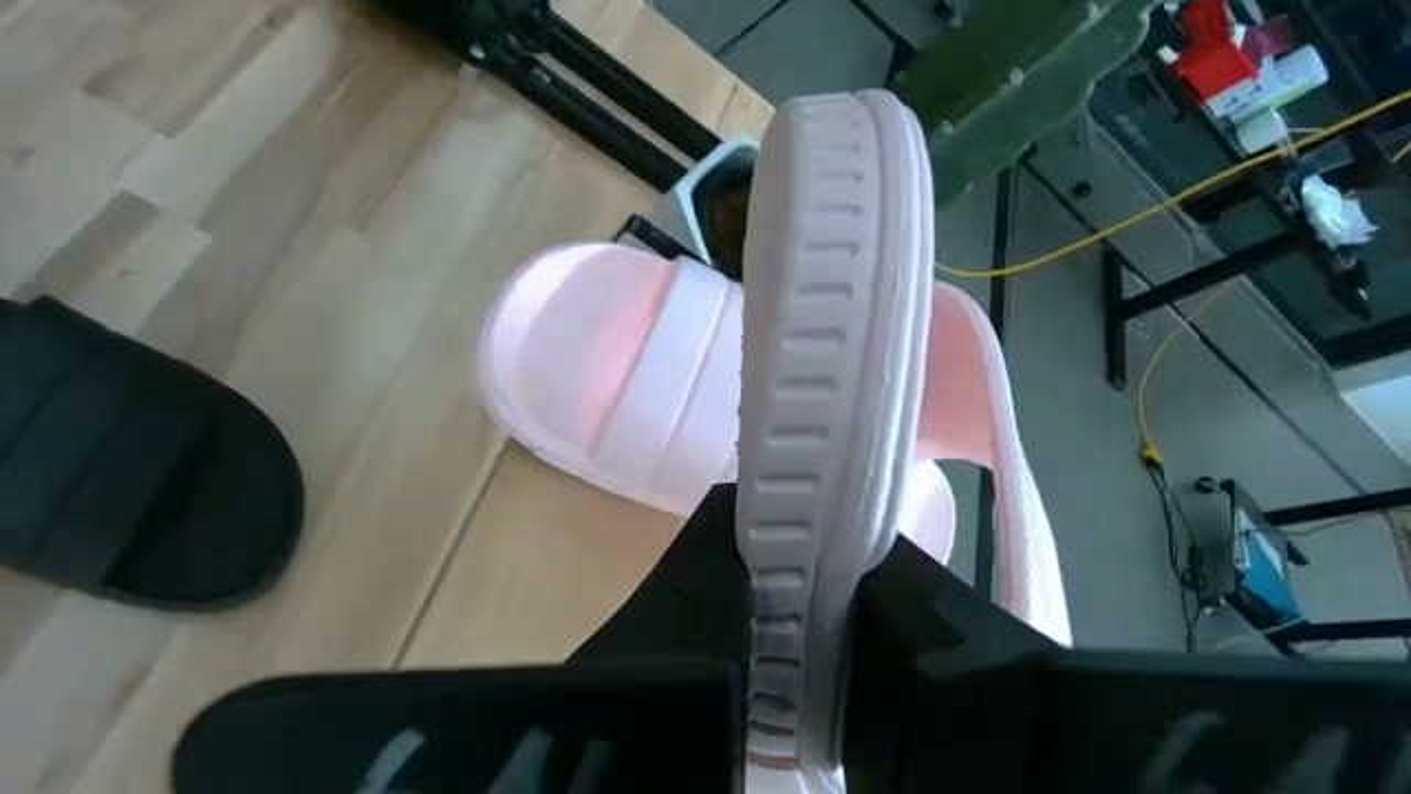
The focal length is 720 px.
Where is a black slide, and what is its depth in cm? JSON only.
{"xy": [148, 466], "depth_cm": 28.6}
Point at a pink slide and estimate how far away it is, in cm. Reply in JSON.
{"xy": [673, 387], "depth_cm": 26.3}
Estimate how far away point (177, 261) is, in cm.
36.3
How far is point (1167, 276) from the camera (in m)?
3.472
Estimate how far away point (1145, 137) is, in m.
3.169
